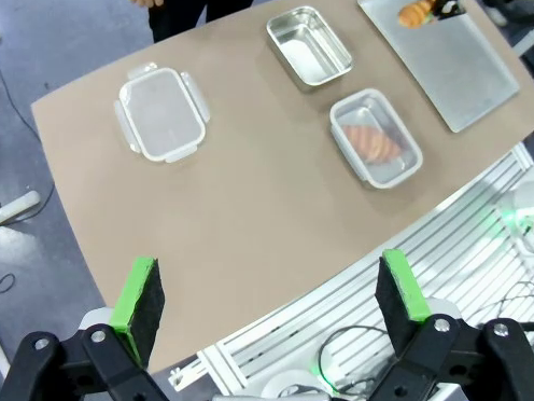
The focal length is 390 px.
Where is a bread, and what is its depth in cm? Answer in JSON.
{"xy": [415, 12], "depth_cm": 70.0}
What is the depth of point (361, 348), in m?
0.78
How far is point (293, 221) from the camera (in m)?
0.72
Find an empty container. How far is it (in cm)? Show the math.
Position in the image: (311, 44)
Endpoints: (285, 12), (331, 80)
Size in the image = sqrt((331 - 285)**2 + (80 - 12)**2) = 82 px
Actual size ~ 18.2 cm
Distance from the camera = focal length * actual size / size in the image = 390 * 18.2 / 82 = 86.6 cm
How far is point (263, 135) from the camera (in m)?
0.77
